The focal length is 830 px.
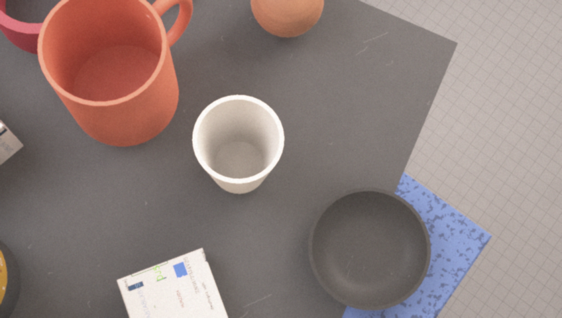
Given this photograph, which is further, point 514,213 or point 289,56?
point 514,213

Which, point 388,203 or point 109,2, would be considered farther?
point 388,203

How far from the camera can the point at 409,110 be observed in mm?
695

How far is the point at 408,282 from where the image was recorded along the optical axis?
0.649 meters

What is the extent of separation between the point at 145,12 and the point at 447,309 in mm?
977

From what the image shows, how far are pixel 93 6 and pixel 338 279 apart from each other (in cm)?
28.0

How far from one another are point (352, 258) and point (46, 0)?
1.102 feet

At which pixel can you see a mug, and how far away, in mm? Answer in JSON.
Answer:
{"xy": [113, 65], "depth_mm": 689}

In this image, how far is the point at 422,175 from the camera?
147.9 centimetres

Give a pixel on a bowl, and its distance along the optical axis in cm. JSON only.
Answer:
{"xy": [369, 248], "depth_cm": 66.2}

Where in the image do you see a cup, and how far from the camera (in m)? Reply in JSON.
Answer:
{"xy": [238, 142], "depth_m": 0.678}

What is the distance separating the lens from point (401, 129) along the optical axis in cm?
69.1

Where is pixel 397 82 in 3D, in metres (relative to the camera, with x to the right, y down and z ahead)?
(0.098, -0.065, 0.701)

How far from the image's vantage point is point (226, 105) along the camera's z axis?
1.994 ft

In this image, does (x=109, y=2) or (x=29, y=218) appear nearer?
(x=109, y=2)

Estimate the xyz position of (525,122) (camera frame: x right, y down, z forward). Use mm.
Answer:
(446, -67, 1511)

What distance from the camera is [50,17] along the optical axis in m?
0.584

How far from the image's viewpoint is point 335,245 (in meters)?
0.661

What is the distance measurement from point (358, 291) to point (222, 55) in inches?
8.88

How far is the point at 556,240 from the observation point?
1.461 meters
